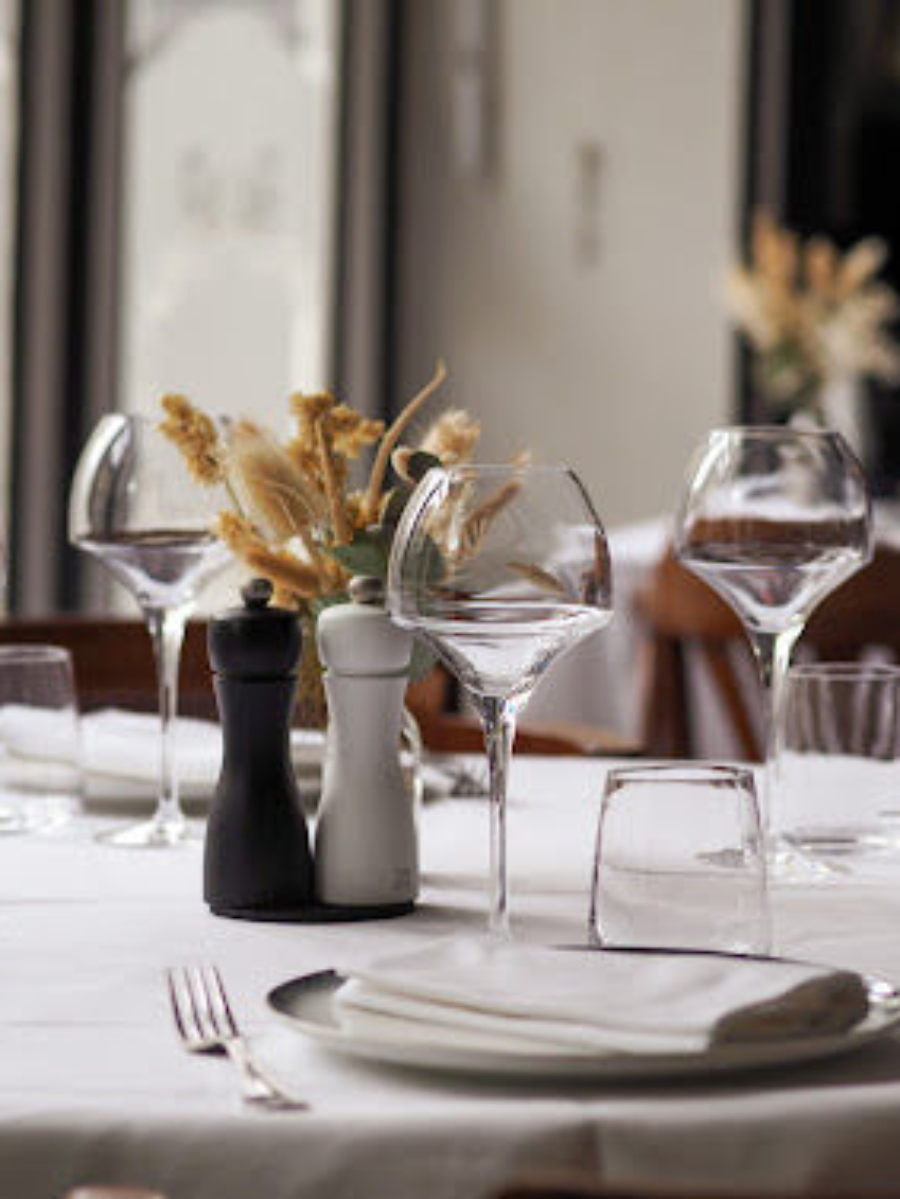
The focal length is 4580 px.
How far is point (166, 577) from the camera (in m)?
2.238
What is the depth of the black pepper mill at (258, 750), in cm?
203.3
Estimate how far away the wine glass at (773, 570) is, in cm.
217.6
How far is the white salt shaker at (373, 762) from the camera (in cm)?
203.5
